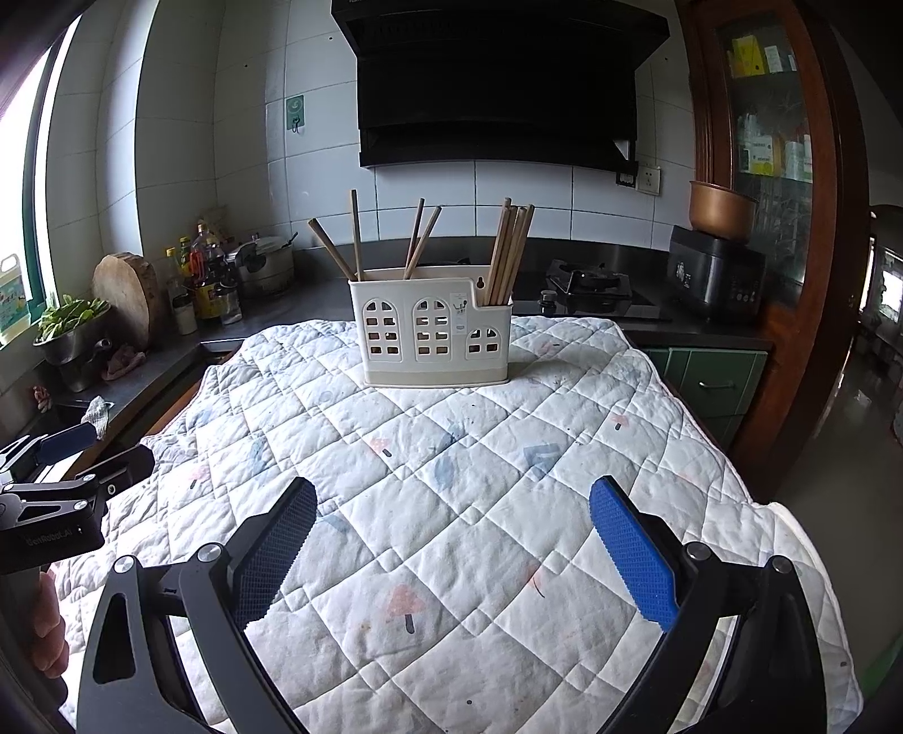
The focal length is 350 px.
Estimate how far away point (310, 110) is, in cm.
85.0
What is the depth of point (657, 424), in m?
0.362
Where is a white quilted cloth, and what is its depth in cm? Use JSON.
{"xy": [452, 521], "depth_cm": 27.1}
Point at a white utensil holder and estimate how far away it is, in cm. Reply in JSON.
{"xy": [424, 332], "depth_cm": 41.4}
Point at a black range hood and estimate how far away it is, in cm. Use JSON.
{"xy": [424, 90], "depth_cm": 76.5}
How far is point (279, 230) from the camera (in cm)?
107.7
